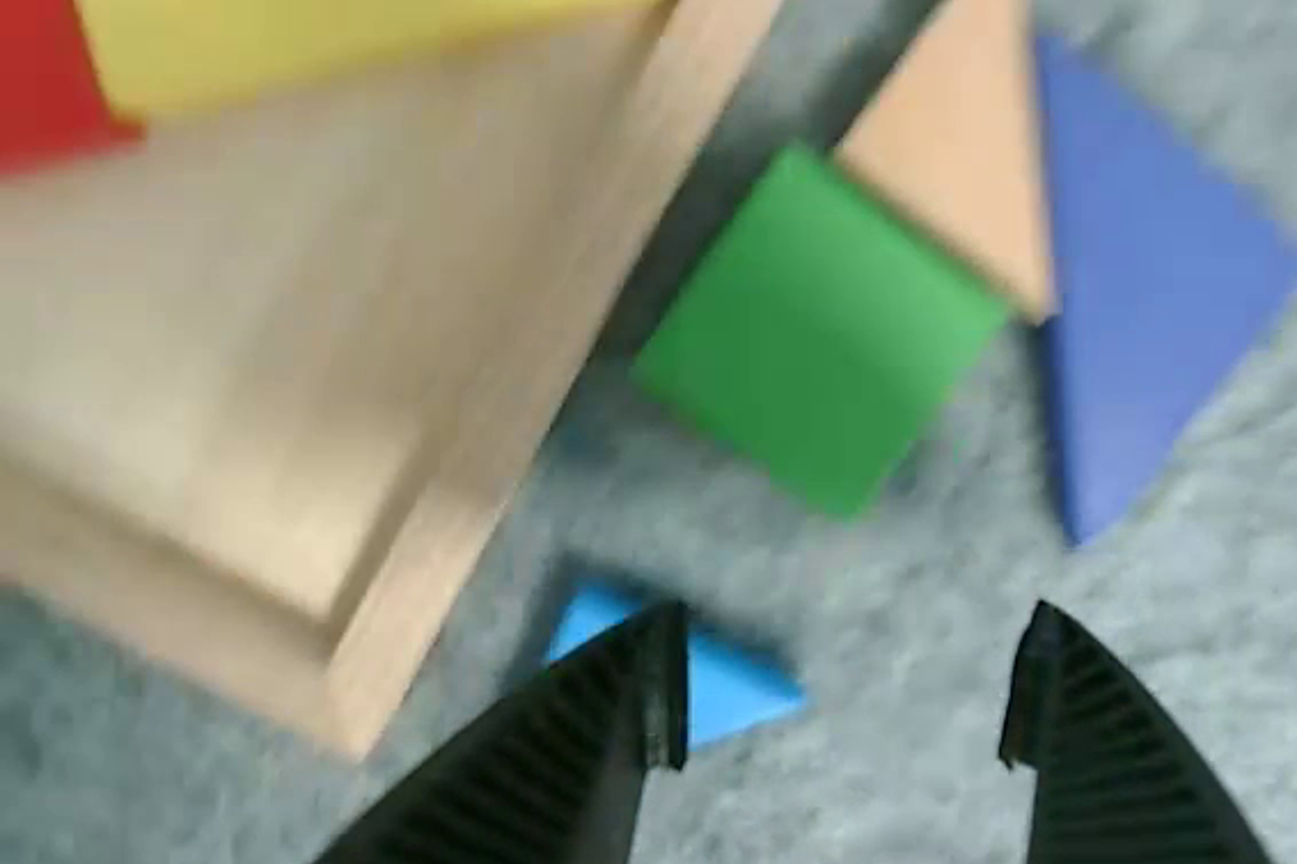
Which has less clearance from the photo's top edge, the green square or the tan triangle seen at (963, 120)?
the tan triangle
If I push the dark blue triangle seen at (1146, 280) from its right side, will it move away from the centre or toward the centre of the photo?
toward the centre
In a left-right flipped copy of this picture, which side would the dark blue triangle seen at (1146, 280) be on relative to the green square, left or right?
left
Viewing this photo on a small screen that starts at the top and scrolls down, which of the green square or the tan triangle seen at (963, 120) comes into view last?
the green square
